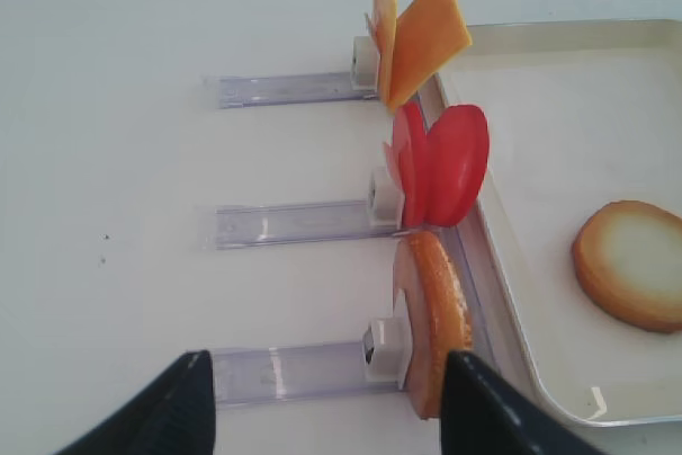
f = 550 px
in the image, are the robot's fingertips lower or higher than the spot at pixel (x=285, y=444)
Higher
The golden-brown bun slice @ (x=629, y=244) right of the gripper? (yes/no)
Yes
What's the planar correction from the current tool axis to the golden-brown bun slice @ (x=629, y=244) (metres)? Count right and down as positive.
(0.205, 0.065)
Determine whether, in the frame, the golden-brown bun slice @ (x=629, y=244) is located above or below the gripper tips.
Above
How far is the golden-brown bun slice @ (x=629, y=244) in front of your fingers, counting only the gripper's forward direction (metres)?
0.240
